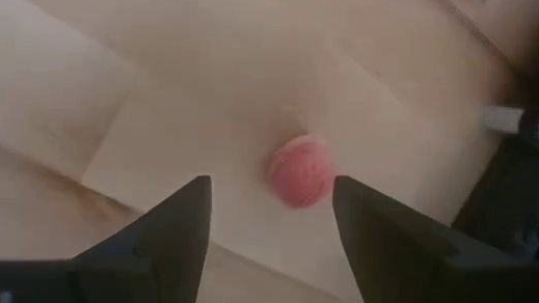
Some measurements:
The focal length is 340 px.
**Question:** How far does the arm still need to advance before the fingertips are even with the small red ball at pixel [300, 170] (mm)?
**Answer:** 28

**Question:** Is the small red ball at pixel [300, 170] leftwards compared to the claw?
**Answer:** No.

